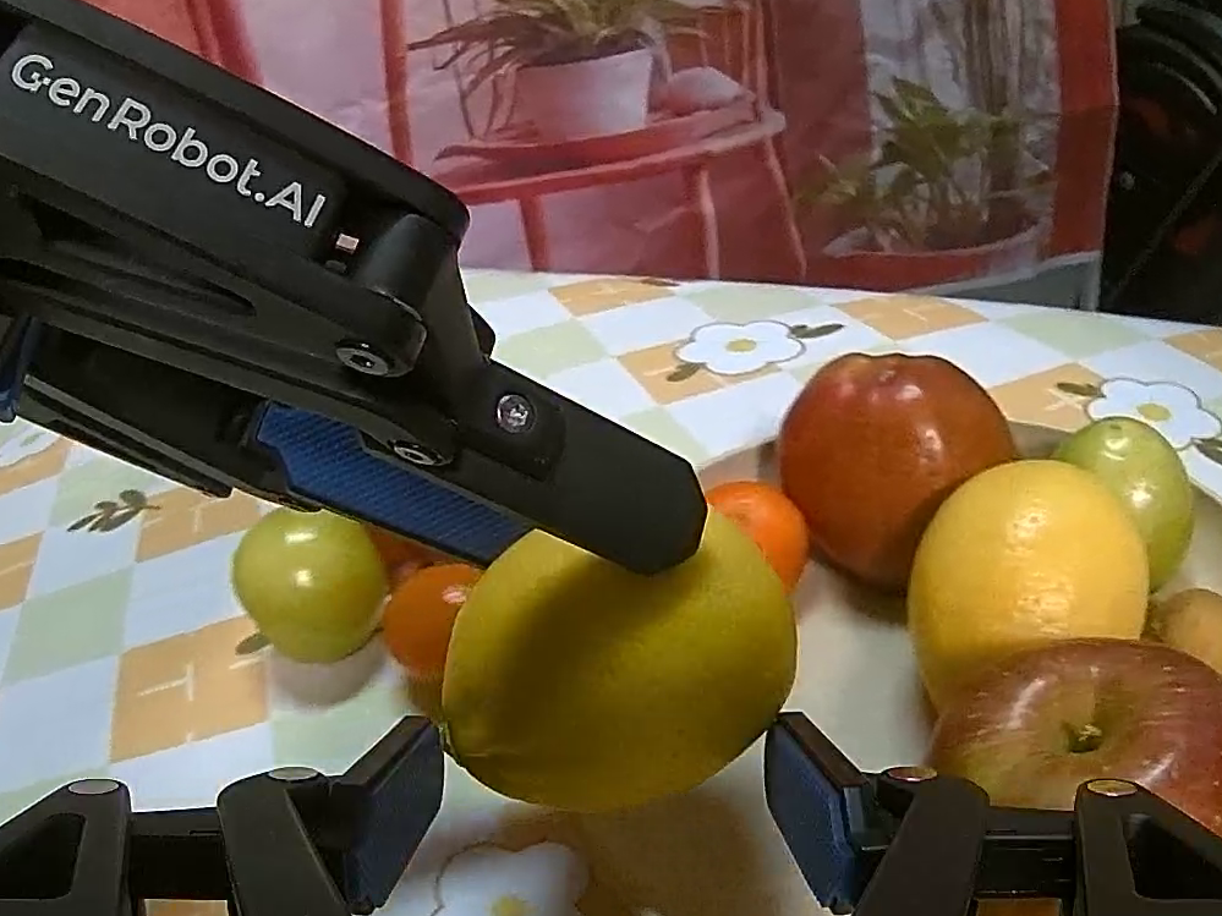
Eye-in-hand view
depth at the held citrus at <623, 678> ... 128 millimetres
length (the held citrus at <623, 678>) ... 55 millimetres
